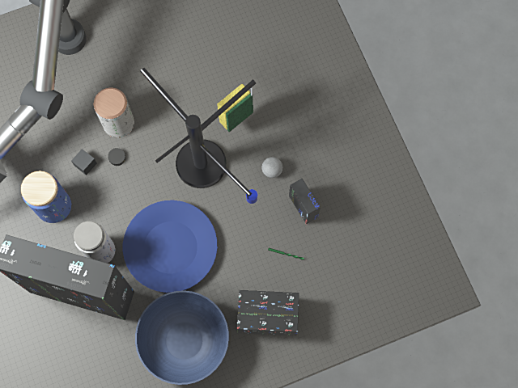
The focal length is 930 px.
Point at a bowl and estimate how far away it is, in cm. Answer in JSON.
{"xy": [181, 337], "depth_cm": 182.7}
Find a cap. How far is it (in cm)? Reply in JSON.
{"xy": [116, 157], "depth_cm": 191.9}
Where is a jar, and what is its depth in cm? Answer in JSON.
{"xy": [94, 242], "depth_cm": 173.7}
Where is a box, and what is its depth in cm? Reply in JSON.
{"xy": [65, 277], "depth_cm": 159.3}
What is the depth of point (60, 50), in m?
1.976
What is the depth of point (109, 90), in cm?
184.1
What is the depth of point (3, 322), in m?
1.839
